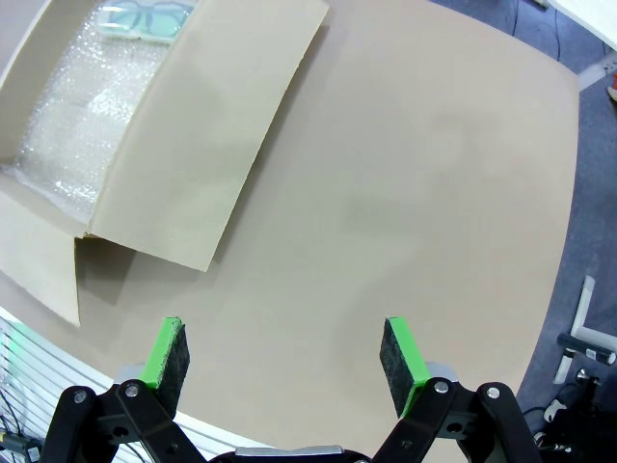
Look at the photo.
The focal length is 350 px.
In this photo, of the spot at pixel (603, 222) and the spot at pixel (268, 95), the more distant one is the spot at pixel (603, 222).
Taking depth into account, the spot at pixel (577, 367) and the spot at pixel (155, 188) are 173.3 cm apart.
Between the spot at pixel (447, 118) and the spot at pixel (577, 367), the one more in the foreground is the spot at pixel (447, 118).
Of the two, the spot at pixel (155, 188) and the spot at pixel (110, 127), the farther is the spot at pixel (110, 127).
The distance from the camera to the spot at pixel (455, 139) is 36.5 cm.
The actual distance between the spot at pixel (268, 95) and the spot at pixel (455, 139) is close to 21.4 cm.
